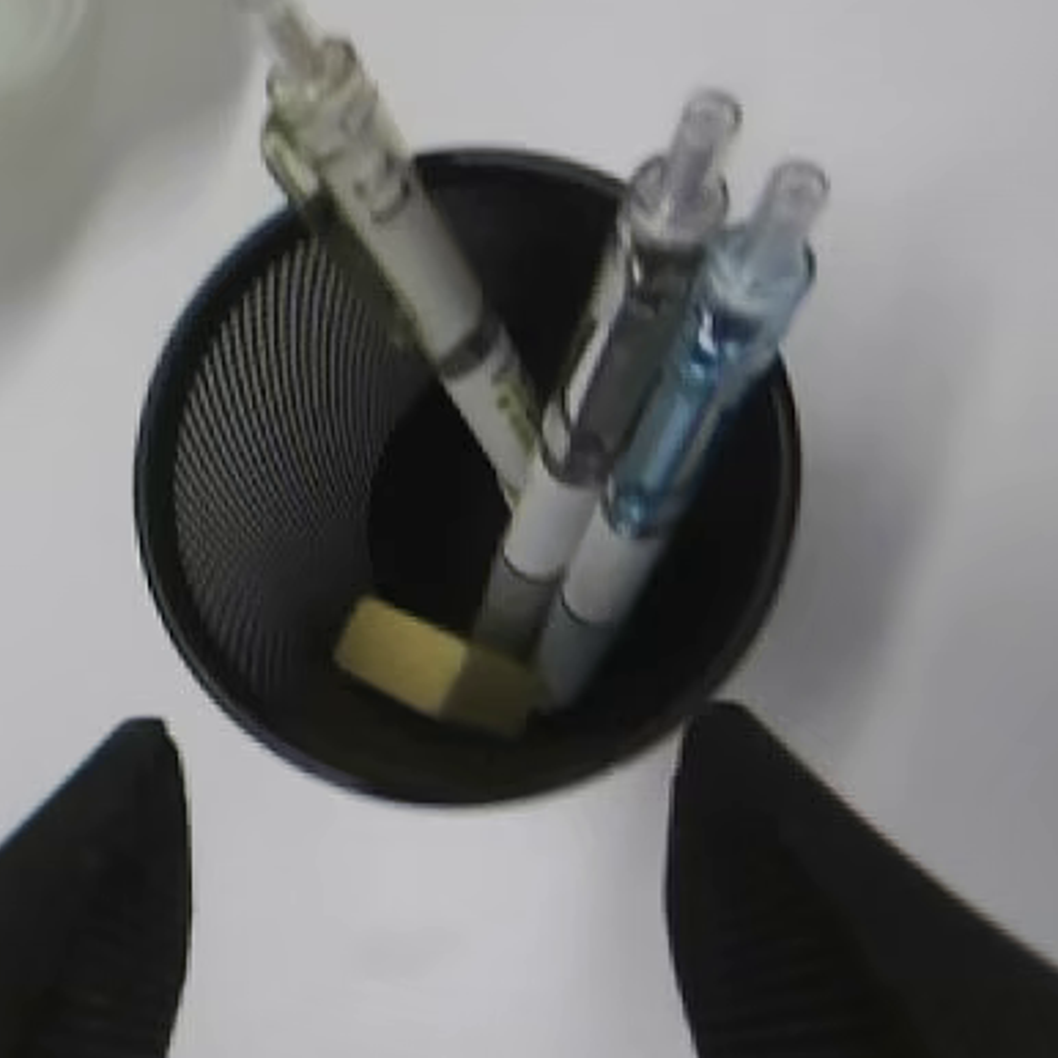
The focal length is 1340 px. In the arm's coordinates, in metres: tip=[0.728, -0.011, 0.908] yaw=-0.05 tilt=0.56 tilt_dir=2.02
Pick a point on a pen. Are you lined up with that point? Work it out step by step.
Pen: at (333, 143)
Where the gripper would land: (545, 750)
Offset right in the image ≈ -0.018 m
Offset up in the image ≈ 0.070 m
Image right, in the arm's axes = (cos(yaw), sin(yaw)) = (cos(-0.05), sin(-0.05)) = (0.999, -0.050)
Image up, in the arm's axes = (-sin(yaw), cos(yaw)) = (0.050, 0.999)
Move = offset right · image right + offset up · image up = -0.018 · (0.999, -0.050) + 0.070 · (0.050, 0.999) = (-0.014, 0.071) m
Target = tip + move = (0.728, -0.011) + (-0.014, 0.071) = (0.714, 0.060) m
Length of the move = √((-0.014)² + 0.071²) = 0.072 m
Lined up (within 0.02 m)? 0.072 ≥ 0.02, so no
